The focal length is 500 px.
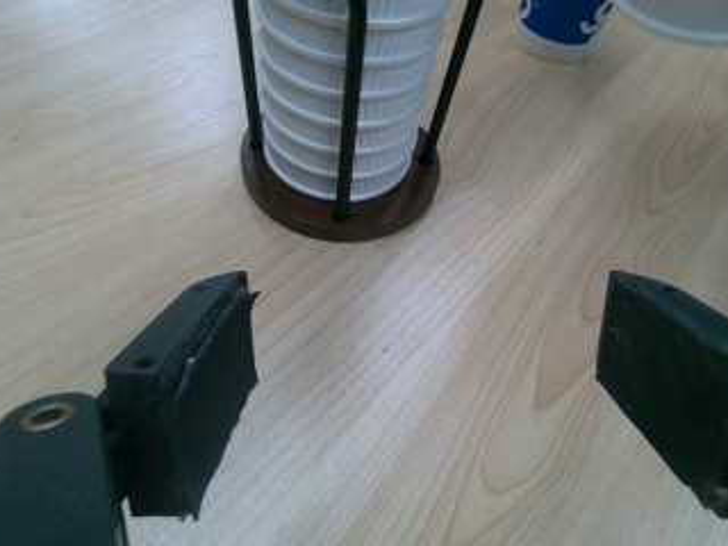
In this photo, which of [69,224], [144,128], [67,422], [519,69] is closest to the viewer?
[67,422]

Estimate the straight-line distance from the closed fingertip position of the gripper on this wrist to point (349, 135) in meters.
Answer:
0.107

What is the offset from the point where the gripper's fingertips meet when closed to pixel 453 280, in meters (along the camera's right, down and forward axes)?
(0.032, -0.004, 0.128)

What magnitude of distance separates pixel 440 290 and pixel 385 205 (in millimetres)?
51

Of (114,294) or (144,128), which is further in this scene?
(144,128)

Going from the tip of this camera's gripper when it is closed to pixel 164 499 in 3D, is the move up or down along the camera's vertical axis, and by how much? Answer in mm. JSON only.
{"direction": "down", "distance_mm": 24}

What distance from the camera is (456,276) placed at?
24.3 cm

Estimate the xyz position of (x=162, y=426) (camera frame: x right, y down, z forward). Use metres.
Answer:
(-0.027, 0.021, 0.067)

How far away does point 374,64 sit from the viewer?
186mm

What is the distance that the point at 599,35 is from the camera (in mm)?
408

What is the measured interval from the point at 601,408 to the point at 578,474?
33 millimetres

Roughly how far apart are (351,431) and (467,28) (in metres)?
0.175

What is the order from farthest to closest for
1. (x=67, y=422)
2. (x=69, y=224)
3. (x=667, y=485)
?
(x=69, y=224) → (x=667, y=485) → (x=67, y=422)

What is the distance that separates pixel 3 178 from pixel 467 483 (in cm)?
25.6

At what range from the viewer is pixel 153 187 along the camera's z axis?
25.1cm

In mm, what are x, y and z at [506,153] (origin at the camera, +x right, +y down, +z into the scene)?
(88, -74, 303)

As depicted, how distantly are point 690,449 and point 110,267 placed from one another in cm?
22.3

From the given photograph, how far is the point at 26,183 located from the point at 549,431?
269mm

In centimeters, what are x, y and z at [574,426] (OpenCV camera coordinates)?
(8.8, 6.4, 20.4)

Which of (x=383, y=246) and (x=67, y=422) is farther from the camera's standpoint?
(x=383, y=246)

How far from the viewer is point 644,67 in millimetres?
387

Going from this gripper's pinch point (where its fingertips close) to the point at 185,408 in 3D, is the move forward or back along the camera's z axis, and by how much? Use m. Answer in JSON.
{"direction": "back", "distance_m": 0.043}

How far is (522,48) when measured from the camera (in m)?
0.378

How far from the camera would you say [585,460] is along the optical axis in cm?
19.6

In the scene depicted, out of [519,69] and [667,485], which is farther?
[519,69]

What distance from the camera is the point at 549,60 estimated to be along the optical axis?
372mm

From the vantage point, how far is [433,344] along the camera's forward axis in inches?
8.62
